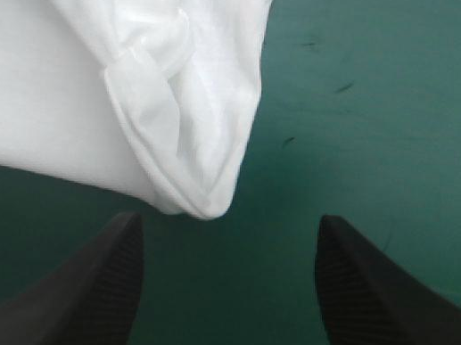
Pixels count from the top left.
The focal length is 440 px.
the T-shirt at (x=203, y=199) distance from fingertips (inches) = 1.8
